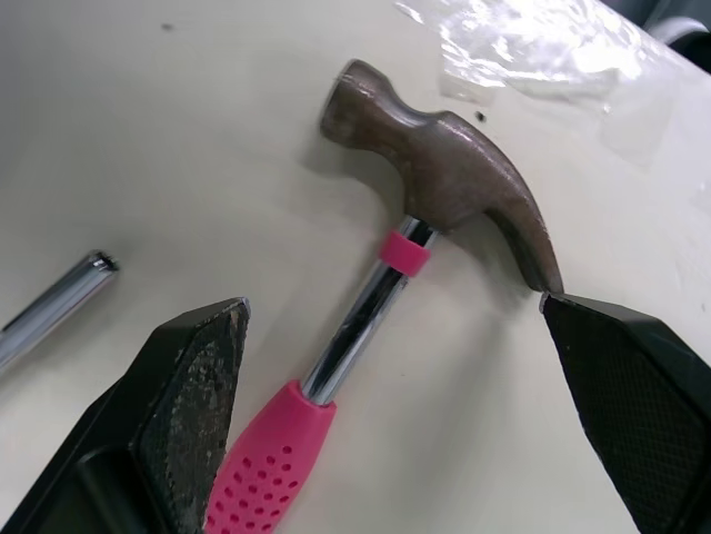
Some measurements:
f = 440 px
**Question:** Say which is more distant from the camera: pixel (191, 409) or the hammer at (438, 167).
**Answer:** the hammer at (438, 167)

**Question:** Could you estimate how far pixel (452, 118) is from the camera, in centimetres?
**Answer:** 10cm

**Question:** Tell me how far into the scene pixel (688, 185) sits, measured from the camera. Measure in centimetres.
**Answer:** 12cm

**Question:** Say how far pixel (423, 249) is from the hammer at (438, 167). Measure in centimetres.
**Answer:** 2cm

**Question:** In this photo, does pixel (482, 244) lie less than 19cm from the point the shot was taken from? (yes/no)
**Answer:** yes

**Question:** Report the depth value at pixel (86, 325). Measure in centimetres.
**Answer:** 12cm

